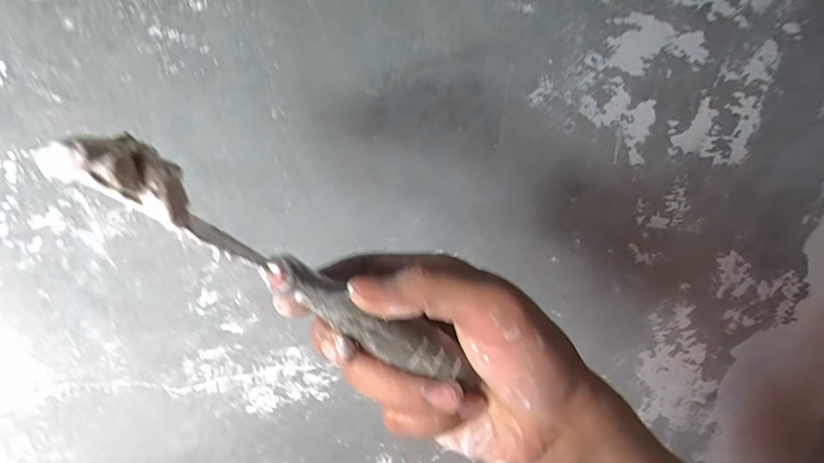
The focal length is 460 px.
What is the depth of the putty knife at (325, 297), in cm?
19.1
